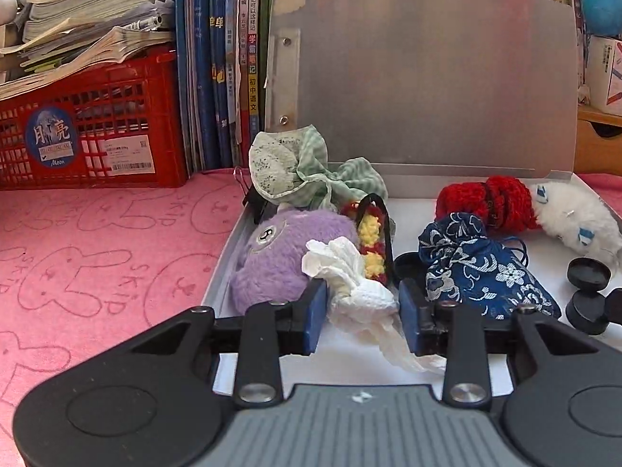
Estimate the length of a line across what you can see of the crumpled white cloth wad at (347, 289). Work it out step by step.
True span ≈ 7.5 cm
Opposite edges: (309, 240), (411, 370)
Span in pixels = √((411 - 309)² + (370 - 240)²) = 165 px
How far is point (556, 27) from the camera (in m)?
0.296
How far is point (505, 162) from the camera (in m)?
0.330
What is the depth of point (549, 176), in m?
0.320
